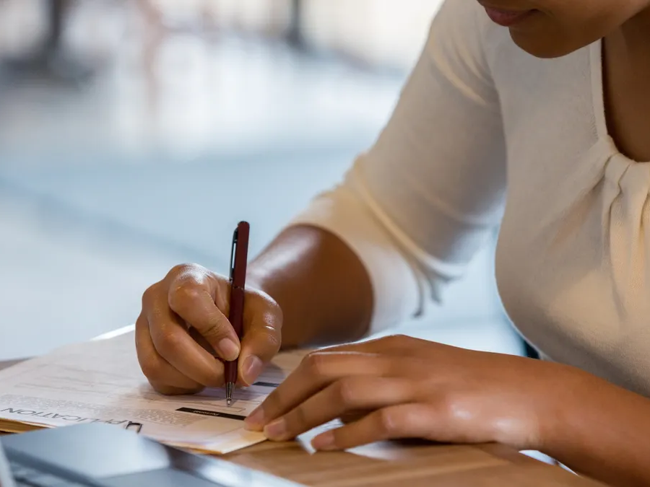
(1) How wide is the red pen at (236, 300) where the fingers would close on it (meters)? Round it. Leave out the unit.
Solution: 0.01
